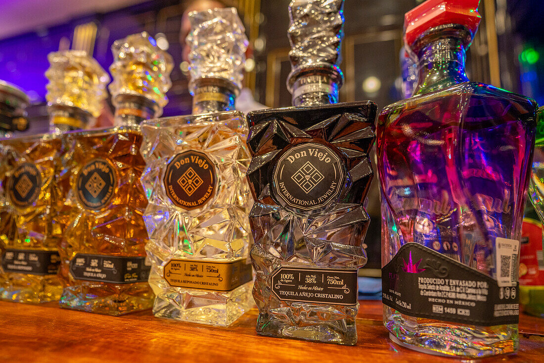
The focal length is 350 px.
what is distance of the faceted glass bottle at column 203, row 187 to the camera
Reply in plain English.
Approximately 0.278 metres.

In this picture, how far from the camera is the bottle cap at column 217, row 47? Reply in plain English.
I'd say 0.345 metres.

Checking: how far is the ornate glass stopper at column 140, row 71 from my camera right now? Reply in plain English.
I'd estimate 0.367 metres.

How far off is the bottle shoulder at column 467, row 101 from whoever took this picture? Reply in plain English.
Approximately 0.221 metres.

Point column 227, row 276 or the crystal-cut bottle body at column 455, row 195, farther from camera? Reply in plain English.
My answer is point column 227, row 276.

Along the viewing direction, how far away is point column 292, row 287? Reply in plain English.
About 0.236 metres from the camera.

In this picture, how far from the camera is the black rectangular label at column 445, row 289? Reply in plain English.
It's 0.212 metres away.

